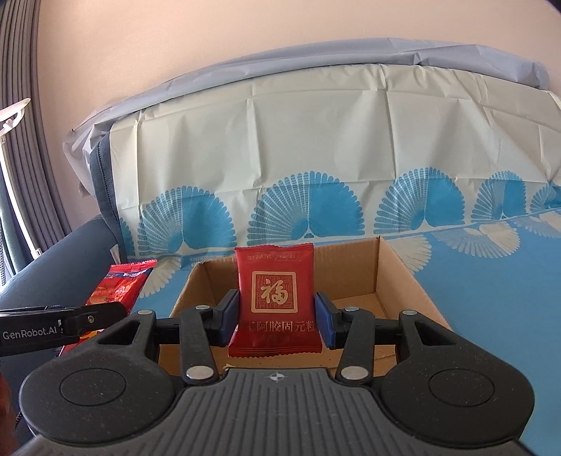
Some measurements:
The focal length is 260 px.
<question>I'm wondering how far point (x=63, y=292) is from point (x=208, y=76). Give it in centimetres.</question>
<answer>58.9</answer>
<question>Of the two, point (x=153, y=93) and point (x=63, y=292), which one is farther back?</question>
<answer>point (x=153, y=93)</answer>
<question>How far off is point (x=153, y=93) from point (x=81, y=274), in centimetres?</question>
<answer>47.8</answer>
